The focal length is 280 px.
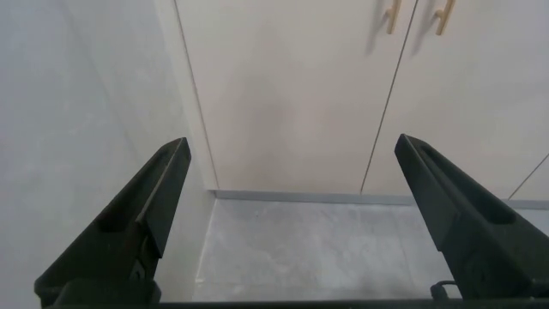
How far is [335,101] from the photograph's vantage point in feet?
1.89

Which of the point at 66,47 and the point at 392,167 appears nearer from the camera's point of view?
the point at 66,47

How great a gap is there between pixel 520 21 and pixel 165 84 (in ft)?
2.05

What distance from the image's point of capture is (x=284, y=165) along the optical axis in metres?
0.70

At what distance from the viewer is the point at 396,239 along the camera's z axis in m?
0.78

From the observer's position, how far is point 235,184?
2.473 feet

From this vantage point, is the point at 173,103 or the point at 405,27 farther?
the point at 173,103

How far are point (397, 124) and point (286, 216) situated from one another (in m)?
0.41

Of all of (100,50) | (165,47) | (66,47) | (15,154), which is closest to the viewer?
(15,154)

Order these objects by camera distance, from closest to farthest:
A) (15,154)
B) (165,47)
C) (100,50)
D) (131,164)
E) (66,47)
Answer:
(15,154) → (66,47) → (100,50) → (131,164) → (165,47)

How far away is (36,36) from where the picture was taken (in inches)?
10.46

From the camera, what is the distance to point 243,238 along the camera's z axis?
2.597 feet

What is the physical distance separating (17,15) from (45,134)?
4.28 inches

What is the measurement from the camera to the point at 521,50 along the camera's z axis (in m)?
0.49

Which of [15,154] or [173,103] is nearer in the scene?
[15,154]

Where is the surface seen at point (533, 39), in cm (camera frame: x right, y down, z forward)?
(46.0, -21.2, 47.6)

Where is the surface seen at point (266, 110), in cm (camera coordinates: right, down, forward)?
(-1.2, -10.7, 59.3)

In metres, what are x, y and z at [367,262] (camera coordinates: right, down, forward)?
(0.254, 0.269, 0.734)

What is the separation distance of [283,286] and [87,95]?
0.59m

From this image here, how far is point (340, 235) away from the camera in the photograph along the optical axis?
79.1cm

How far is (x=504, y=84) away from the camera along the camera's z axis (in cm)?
53.4

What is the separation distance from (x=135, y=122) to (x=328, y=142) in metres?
0.41

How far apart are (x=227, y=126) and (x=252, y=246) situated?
0.35 meters
